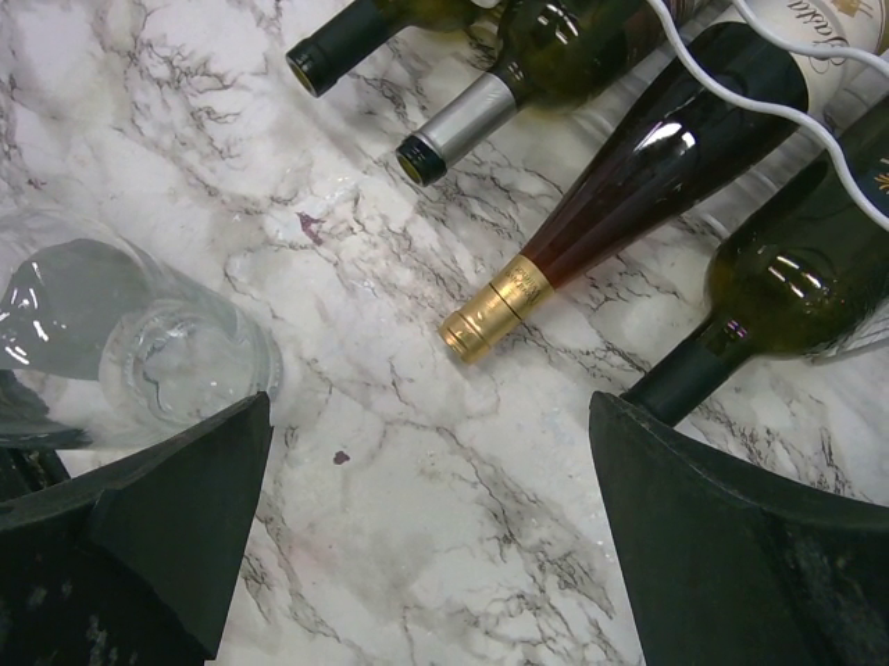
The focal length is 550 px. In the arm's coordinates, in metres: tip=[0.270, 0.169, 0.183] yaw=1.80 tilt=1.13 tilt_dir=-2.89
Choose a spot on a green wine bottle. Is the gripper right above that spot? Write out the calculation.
Green wine bottle: at (798, 278)
Where the gripper would land: (459, 446)
Offset right in the picture ≈ 0.163 m
Offset up in the picture ≈ 0.069 m
Picture right, in the arm's axes = (cos(yaw), sin(yaw)) = (cos(1.80), sin(1.80)) = (-0.227, 0.974)
Picture up, in the arm's axes = (-sin(yaw), cos(yaw)) = (-0.974, -0.227)
Move = offset right × picture right + offset up × picture up = 0.163 × (-0.227, 0.974) + 0.069 × (-0.974, -0.227) = (-0.104, 0.143) m
Goal = tip + move = (0.270, 0.169) + (-0.104, 0.143) = (0.166, 0.312) m
Length of the move = √((-0.104)² + 0.143²) = 0.177 m
Lined up (within 0.02 m)? 0.177 ≥ 0.02, so no
